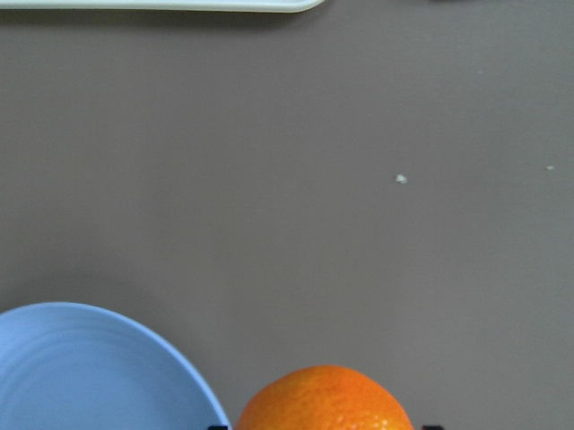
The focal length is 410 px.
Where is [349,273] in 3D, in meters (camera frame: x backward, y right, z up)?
(-0.257, 0.038, -0.037)

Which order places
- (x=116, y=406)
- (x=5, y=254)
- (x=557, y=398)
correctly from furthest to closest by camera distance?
(x=5, y=254) > (x=116, y=406) > (x=557, y=398)

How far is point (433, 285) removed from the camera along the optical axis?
0.818ft

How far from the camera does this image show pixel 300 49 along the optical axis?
26.5 cm

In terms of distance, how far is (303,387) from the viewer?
146 mm

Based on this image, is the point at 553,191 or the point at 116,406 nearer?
the point at 553,191

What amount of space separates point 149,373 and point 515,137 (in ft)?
0.88

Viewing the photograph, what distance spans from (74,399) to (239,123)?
215mm

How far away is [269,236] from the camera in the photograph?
26.5 cm

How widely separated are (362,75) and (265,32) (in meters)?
0.07

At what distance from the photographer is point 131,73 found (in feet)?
0.93

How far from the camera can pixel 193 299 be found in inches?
10.68

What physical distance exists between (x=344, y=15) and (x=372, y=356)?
0.701ft

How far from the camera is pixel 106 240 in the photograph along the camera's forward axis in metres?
0.28

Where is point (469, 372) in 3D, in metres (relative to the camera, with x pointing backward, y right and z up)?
(-0.244, 0.107, -0.094)

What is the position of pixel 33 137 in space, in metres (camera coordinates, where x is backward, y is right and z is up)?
(-0.293, -0.180, 0.054)

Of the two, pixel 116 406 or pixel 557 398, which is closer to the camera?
pixel 557 398

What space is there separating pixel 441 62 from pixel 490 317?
0.16 meters

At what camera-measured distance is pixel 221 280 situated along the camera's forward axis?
26.9cm

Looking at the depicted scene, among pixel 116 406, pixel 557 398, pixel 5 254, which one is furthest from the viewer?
pixel 5 254

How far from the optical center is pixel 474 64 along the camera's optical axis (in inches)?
9.80

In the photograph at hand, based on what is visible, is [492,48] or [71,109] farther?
[71,109]

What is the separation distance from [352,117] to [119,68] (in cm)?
16.3
